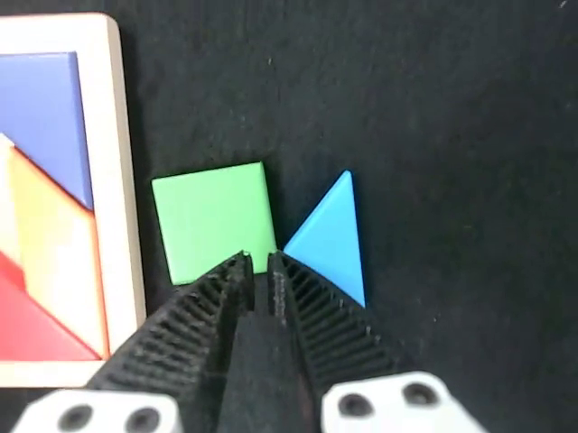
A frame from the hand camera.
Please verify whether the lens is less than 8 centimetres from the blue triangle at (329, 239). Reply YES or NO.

NO

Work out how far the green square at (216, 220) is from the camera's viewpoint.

about 13.4 centimetres

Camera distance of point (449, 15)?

about 13.1 centimetres

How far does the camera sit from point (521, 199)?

about 13.9 centimetres

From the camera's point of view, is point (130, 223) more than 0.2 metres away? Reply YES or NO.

NO

